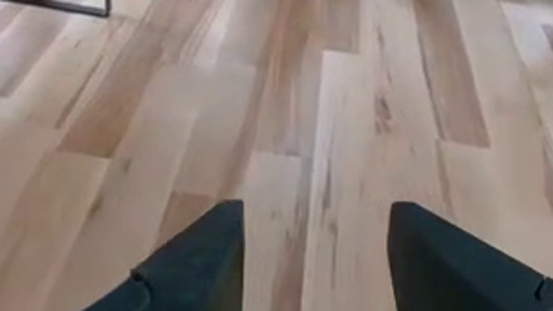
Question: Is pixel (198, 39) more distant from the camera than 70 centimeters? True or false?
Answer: false

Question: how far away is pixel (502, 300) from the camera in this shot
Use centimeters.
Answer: 6.9 centimeters

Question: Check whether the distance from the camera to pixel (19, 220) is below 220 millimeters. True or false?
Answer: false

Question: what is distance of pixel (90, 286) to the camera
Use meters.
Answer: 0.325 meters

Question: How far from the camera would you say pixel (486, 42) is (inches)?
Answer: 22.4 inches

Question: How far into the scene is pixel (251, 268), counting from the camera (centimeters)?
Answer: 34.7 centimeters

